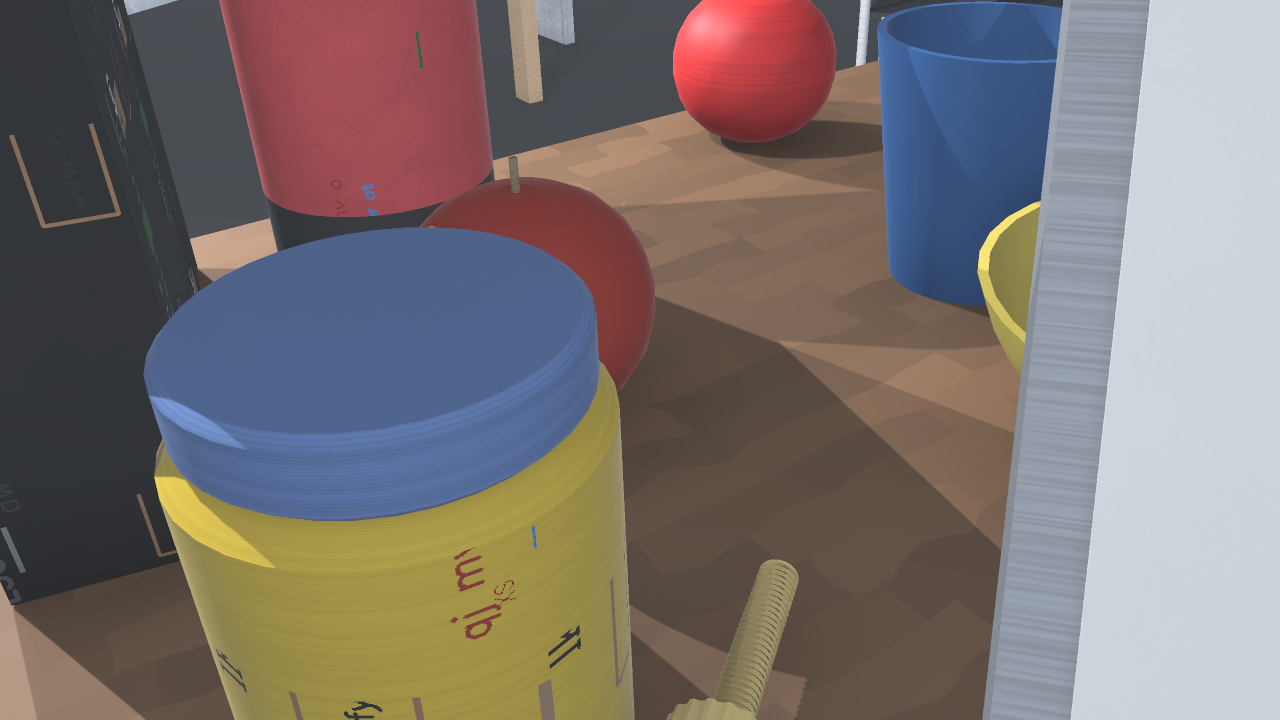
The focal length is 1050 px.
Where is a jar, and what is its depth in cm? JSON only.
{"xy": [399, 482], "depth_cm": 14.3}
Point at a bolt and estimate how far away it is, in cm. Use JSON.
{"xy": [749, 649], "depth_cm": 22.7}
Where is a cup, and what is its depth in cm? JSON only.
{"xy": [961, 133], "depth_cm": 34.9}
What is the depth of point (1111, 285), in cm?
12.7
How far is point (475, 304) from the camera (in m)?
0.170
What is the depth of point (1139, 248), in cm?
12.6
